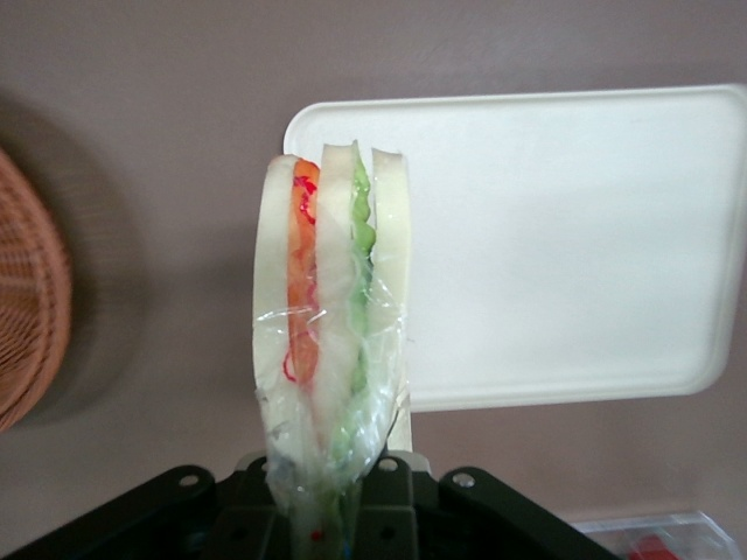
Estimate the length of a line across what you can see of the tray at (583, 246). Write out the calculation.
Physical size ≈ 26.7 cm
Opposite edges: (514, 95), (527, 404)
Size in the image = √((527 - 514)² + (404 - 95)²) = 309 px
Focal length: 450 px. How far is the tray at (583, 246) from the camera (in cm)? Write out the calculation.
Distance from the camera = focal length × physical size / size in the image = 450 × 26.7 / 309 = 38.9 cm
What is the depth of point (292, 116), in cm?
34.8
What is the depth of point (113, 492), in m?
0.43
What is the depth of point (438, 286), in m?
0.39
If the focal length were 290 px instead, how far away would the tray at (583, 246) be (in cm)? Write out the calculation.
Distance from the camera = focal length × physical size / size in the image = 290 × 26.7 / 309 = 25.1 cm
